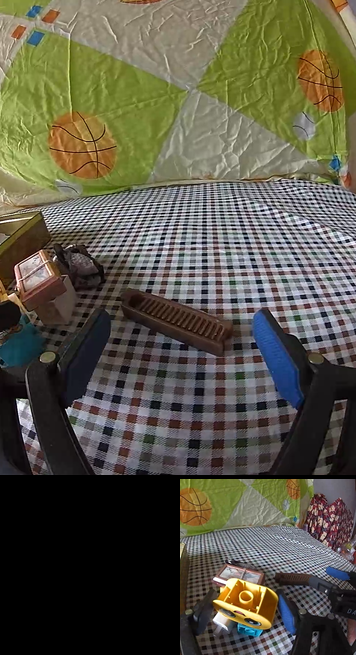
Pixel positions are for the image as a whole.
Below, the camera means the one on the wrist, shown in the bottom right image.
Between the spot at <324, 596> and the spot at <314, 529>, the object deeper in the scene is the spot at <314, 529>.
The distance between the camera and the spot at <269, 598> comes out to 3.8 inches.
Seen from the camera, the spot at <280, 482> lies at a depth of 16.6 inches.
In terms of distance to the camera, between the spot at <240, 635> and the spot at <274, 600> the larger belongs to the spot at <240, 635>.
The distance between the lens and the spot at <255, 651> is 4.3 inches.
